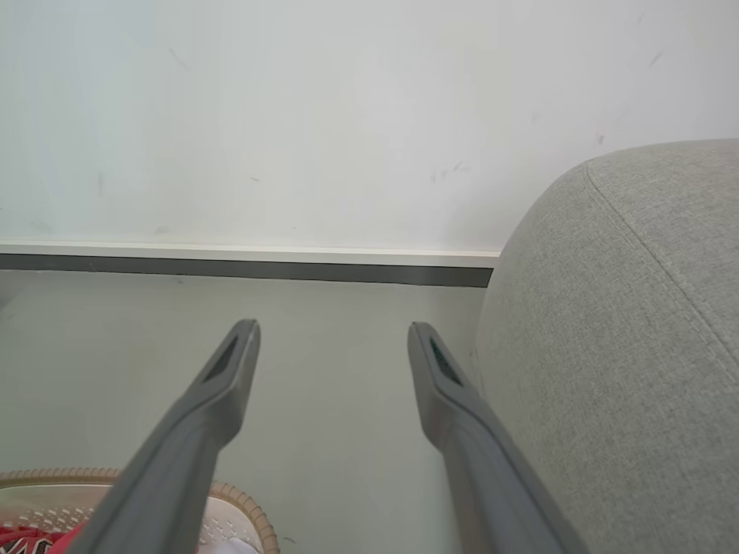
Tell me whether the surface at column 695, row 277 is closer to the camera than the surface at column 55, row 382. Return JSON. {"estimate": true}
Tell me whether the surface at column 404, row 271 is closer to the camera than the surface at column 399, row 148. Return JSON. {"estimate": false}
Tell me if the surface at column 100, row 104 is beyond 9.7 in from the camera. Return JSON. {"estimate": true}
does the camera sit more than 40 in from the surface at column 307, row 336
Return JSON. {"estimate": false}
